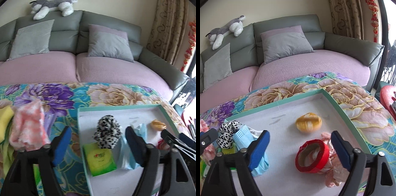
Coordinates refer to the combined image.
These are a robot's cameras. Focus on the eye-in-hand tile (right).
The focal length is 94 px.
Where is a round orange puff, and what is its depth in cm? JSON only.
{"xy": [308, 122], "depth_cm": 18.0}
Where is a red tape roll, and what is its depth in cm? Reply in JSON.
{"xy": [312, 155], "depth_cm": 13.8}
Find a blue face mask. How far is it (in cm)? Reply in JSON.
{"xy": [247, 138], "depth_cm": 12.1}
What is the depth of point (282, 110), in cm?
23.4
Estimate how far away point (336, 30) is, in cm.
98.2
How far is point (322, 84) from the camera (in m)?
0.300
